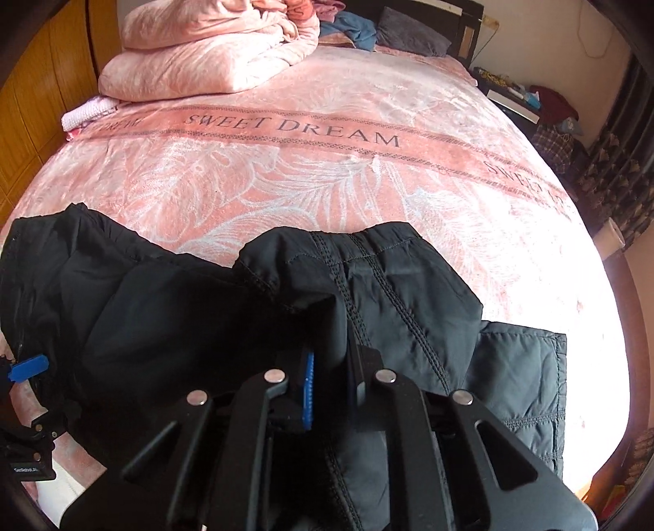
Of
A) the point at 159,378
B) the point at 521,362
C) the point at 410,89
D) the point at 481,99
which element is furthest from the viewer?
the point at 481,99

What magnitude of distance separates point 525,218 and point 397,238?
0.930 ft

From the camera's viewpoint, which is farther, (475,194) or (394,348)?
(475,194)

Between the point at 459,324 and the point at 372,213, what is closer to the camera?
the point at 459,324

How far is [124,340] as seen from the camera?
0.127m

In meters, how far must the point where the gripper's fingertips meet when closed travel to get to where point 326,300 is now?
0.020

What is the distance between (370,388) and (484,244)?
0.884 feet

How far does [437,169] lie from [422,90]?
461 millimetres

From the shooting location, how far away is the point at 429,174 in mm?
321

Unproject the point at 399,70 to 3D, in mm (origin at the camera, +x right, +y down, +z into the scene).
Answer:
(258, -728, 680)

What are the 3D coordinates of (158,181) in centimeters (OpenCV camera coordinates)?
(-24.0, -12.3, 27.8)

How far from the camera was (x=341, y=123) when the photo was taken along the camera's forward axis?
38.1 centimetres

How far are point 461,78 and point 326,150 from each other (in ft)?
3.848

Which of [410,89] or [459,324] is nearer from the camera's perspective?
[459,324]

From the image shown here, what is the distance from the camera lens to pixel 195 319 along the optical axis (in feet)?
0.500

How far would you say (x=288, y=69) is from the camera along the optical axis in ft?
1.871

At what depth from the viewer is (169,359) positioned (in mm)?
132

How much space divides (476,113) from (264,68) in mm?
619

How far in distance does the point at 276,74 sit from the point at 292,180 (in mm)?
511

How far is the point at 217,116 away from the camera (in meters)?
0.383

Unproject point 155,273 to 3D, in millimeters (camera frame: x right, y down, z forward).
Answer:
(-139, 4, 166)

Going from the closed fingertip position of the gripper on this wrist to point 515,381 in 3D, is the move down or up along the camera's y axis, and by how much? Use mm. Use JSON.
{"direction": "down", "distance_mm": 60}

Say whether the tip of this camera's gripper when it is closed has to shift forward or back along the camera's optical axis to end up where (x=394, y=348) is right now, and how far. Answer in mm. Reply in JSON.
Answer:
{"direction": "forward", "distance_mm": 21}

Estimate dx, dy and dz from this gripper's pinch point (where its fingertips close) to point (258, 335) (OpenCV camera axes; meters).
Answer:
(-0.046, 0.006, 0.022)

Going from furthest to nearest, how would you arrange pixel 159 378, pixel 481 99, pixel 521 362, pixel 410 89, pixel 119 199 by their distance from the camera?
pixel 481 99 > pixel 410 89 > pixel 119 199 > pixel 521 362 > pixel 159 378

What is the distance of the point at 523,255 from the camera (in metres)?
0.264

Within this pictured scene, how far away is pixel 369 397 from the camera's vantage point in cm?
7.2
